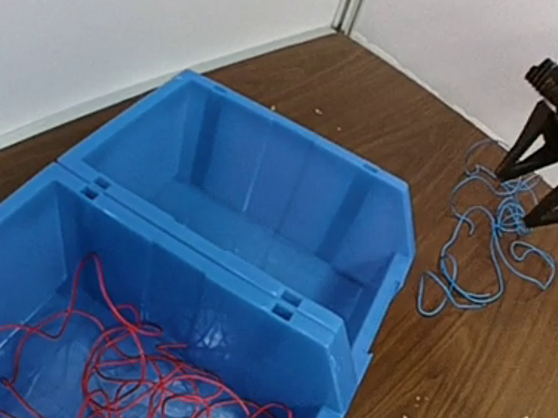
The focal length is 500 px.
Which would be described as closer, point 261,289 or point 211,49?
point 261,289

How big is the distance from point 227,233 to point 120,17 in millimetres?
264

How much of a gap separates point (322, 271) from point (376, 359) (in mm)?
90

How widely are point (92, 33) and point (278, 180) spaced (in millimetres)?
258

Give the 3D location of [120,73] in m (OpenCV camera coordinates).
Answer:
(-0.182, -0.158, 0.545)

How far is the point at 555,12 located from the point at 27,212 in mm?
684

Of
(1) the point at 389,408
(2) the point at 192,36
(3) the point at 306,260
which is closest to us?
(1) the point at 389,408

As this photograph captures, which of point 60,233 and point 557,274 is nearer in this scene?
point 60,233

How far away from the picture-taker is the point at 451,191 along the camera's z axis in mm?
569

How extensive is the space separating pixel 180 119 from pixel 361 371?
247 millimetres

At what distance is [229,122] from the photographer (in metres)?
0.401

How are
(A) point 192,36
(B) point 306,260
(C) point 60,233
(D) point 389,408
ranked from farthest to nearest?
1. (A) point 192,36
2. (B) point 306,260
3. (D) point 389,408
4. (C) point 60,233

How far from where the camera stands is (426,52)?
2.495 ft

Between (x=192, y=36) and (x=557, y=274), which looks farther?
(x=192, y=36)

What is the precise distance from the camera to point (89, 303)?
13.87 inches

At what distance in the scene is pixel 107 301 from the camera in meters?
0.349

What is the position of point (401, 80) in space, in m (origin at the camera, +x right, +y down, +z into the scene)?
(0.185, -0.191, 0.720)

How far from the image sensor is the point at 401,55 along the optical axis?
0.794 meters

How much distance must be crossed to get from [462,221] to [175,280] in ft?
1.193

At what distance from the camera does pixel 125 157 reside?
358 mm

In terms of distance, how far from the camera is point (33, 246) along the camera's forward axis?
0.299 metres

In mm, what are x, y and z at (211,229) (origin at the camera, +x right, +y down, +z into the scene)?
(-59, 18, 435)

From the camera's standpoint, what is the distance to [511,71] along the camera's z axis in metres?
0.678
